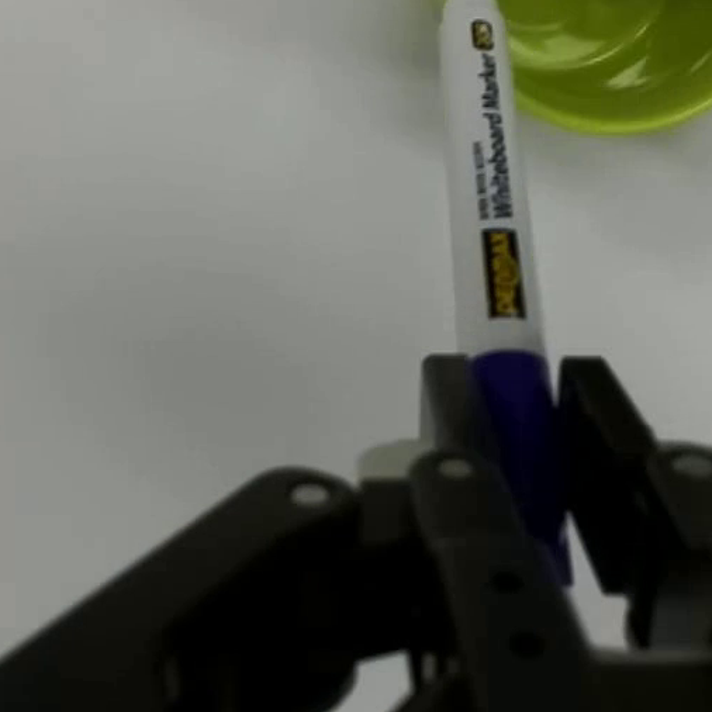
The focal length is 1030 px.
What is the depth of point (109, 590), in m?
0.10
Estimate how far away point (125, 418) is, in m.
0.38
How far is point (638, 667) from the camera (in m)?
0.10
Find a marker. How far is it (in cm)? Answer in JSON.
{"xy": [490, 204], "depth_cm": 18.5}
